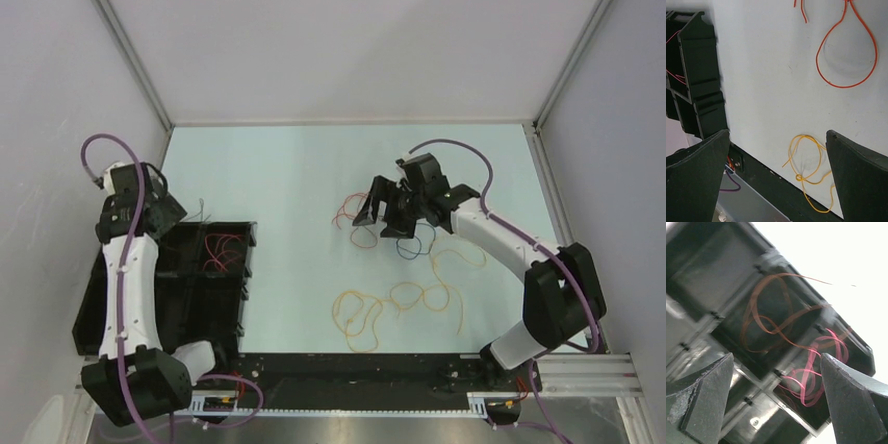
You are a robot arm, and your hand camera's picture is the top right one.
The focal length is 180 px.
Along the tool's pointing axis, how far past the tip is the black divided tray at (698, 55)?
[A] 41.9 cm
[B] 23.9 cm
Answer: [B]
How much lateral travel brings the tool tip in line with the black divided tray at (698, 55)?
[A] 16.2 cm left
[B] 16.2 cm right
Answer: [A]
